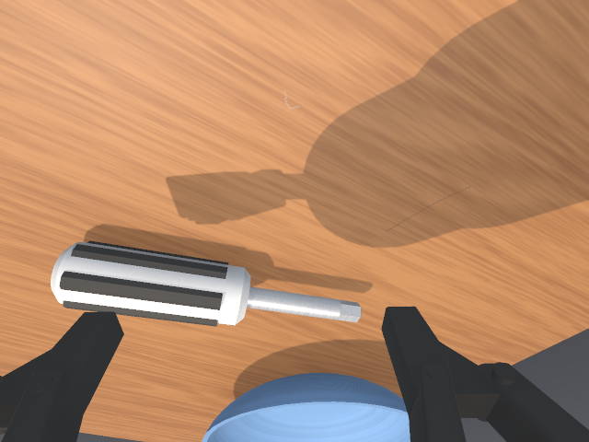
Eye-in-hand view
Question: How far into the scene is the screwdriver located at (174, 287), counting from the camera?
1. 12.1 centimetres
2. 24.9 centimetres
3. 106.5 centimetres
4. 51.5 centimetres
Answer: 1

Question: Tell me the distance from the camera to the spot at pixel (248, 325).
1. 17.4 centimetres
2. 32.5 centimetres
3. 60.7 centimetres
Answer: 1

Question: Find the distance between the bowl located at (313, 416) and the camera.
1. 24.8 centimetres
2. 50.2 centimetres
Answer: 1

Question: Could you figure out which of the spot at pixel (416, 8) and the spot at pixel (546, 231) is farther away?
1. the spot at pixel (546, 231)
2. the spot at pixel (416, 8)
Answer: 1

Question: Between the screwdriver located at (174, 287) and the spot at pixel (133, 266), how far is it (centimeters)?
Answer: 1.7 centimetres

Question: camera to the spot at pixel (133, 266) longer than camera to the spot at pixel (12, 115)?
1. No
2. Yes
Answer: 2

